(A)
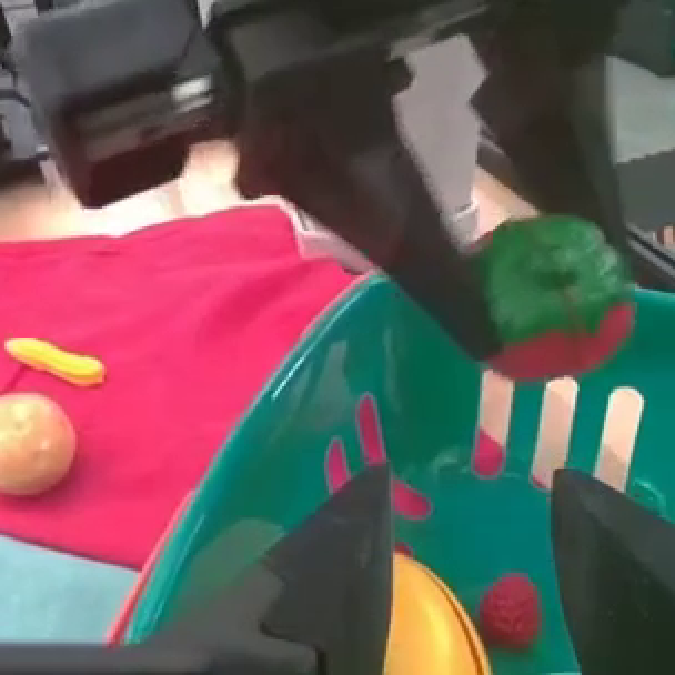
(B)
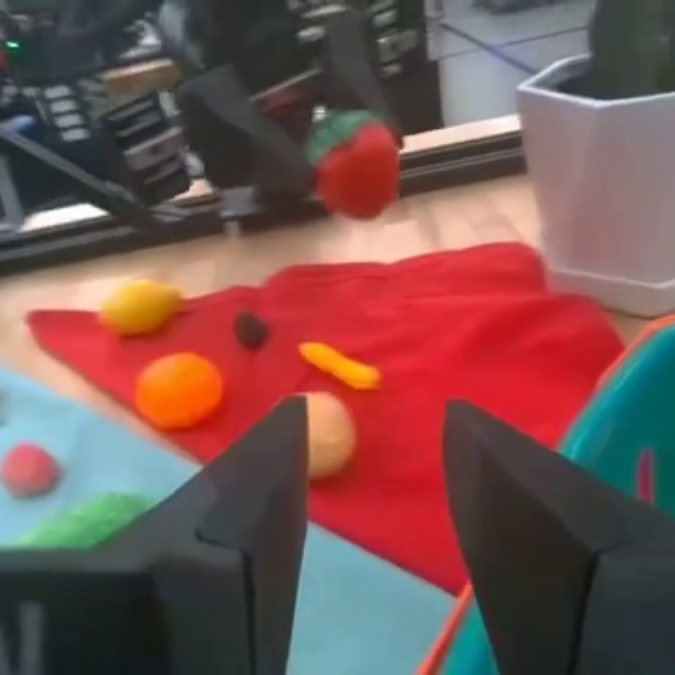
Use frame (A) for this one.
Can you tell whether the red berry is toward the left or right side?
right
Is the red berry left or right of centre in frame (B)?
left
